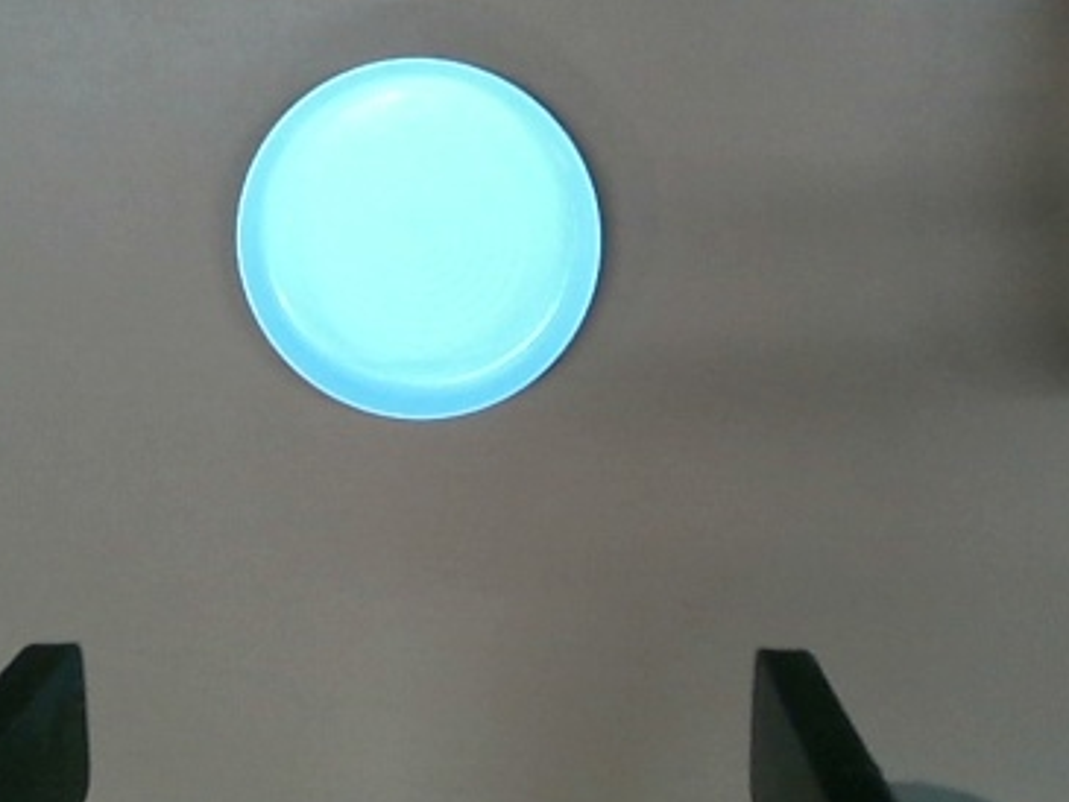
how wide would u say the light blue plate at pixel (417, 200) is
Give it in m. 0.184
